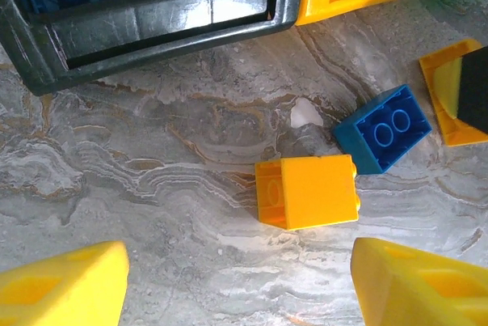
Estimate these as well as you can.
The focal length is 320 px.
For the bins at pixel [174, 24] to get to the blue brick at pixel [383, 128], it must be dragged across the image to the right.
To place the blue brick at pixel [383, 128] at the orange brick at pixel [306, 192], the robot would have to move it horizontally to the left in the image.
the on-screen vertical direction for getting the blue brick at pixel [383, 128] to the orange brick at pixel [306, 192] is down
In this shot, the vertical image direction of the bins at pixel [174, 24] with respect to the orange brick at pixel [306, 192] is up.
